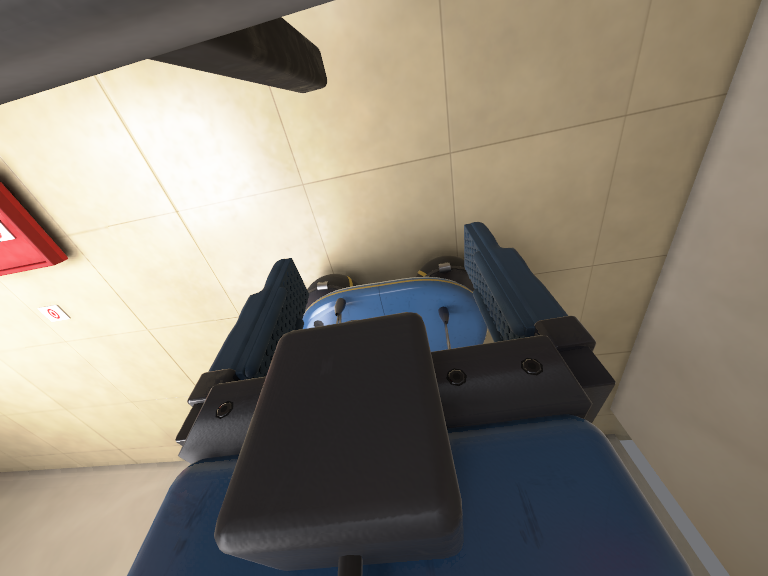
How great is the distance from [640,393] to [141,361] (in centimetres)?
224.1

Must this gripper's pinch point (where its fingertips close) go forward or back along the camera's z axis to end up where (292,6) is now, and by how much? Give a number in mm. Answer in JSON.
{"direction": "back", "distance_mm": 82}

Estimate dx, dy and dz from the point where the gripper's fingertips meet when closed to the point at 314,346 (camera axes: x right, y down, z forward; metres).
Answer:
(-0.012, 0.026, -0.104)

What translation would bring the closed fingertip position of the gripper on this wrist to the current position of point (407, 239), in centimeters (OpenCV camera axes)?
(8.2, -14.9, 77.1)

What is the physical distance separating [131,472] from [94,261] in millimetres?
1689

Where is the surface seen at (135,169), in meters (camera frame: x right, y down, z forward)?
(-0.768, -0.366, 0.847)

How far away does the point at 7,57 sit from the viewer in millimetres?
67

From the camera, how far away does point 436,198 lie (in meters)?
0.852

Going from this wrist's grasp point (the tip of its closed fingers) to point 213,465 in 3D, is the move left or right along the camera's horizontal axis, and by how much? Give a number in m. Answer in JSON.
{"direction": "left", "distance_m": 0.036}

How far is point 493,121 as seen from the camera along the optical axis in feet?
2.420

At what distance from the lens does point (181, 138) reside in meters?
0.794

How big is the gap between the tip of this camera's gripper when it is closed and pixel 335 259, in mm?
846

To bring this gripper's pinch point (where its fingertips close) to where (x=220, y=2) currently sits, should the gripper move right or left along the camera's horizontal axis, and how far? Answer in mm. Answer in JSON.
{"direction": "left", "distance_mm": 37}

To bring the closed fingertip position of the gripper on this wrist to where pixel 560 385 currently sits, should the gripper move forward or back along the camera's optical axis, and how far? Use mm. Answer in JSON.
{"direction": "back", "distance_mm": 97}

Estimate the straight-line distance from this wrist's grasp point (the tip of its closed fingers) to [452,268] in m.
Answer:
0.683

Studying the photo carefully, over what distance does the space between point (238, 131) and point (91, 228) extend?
0.680m

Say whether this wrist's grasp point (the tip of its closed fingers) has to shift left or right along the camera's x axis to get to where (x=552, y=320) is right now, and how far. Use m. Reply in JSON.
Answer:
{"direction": "right", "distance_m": 0.054}

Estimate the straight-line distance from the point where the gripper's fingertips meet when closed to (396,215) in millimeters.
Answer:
762

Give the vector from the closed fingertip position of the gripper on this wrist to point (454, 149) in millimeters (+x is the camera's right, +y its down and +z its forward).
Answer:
(202, -378, 620)

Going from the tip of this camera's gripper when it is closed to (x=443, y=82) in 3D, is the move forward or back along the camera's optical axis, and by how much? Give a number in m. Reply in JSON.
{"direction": "forward", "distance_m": 0.540}
